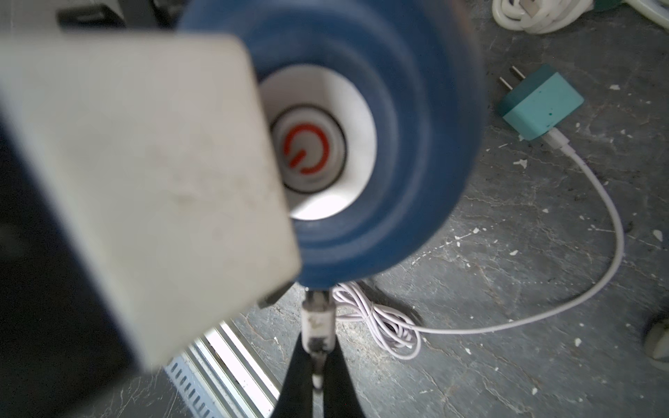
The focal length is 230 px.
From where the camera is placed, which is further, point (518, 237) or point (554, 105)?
point (518, 237)

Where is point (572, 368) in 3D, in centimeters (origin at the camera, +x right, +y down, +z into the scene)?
(22.4, 13.3, 21.0)

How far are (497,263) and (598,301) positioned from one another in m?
0.08

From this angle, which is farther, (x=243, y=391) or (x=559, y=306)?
(x=243, y=391)

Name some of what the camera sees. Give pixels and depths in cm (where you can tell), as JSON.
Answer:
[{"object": "teal plug adapter", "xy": [541, 103], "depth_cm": 20.2}, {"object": "white cable plug", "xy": [317, 320]}]

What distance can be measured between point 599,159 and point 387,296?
0.735 ft

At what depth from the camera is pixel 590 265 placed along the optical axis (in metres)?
0.21

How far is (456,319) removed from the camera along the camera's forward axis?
0.24 m

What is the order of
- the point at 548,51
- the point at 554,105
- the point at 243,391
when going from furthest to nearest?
the point at 243,391 → the point at 548,51 → the point at 554,105

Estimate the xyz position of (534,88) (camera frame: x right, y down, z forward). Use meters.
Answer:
(0.184, -0.097, 0.203)

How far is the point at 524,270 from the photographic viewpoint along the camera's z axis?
8.75 inches

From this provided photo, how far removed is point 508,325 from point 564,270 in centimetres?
6.8

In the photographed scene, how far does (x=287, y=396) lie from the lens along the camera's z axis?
6.4 cm

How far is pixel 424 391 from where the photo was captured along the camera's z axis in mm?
245

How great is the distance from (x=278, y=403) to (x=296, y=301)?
0.775 ft

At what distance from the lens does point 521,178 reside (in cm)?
22.5

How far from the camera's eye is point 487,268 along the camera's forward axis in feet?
0.76

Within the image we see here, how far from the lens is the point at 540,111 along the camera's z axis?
0.20 meters
